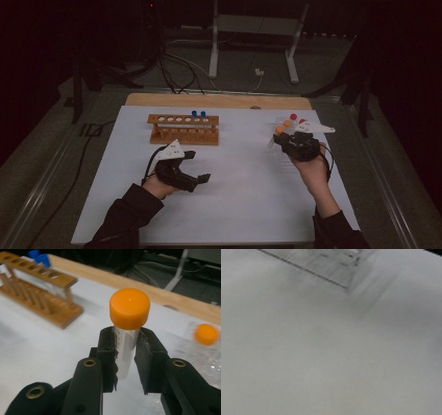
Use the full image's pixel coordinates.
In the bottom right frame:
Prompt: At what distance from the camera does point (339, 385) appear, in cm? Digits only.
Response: 26.8

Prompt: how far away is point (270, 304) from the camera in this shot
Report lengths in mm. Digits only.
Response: 328

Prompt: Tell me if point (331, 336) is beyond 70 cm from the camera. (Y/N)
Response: N

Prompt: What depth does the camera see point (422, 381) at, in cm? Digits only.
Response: 29.8

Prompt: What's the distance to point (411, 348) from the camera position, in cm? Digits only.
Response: 33.2

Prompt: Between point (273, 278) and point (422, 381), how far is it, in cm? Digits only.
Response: 18.5

